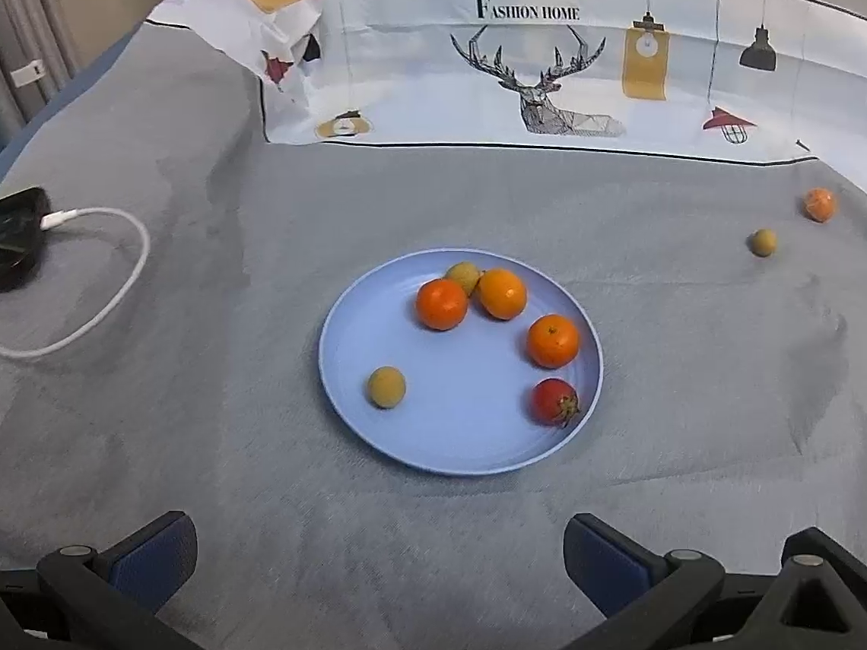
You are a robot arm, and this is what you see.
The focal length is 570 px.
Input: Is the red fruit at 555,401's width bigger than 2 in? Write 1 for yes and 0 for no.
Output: 0
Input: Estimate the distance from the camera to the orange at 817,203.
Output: 18.1 in
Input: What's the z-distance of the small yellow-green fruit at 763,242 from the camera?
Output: 17.5 in
